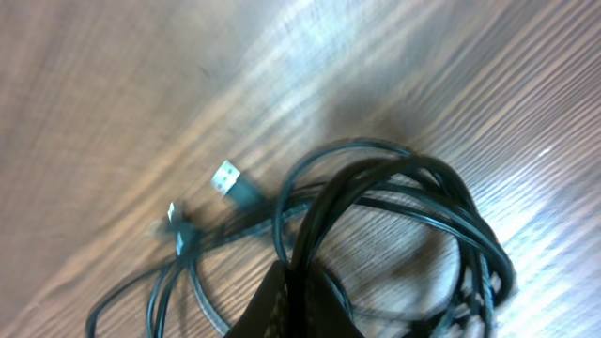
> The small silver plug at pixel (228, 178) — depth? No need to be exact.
Approximately 7 inches.
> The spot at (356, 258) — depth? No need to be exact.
Approximately 7 inches.
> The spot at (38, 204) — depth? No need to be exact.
Approximately 8 inches.
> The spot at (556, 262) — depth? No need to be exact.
Approximately 6 inches.
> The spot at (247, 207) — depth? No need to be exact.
Approximately 7 inches.
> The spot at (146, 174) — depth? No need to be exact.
Approximately 7 inches.
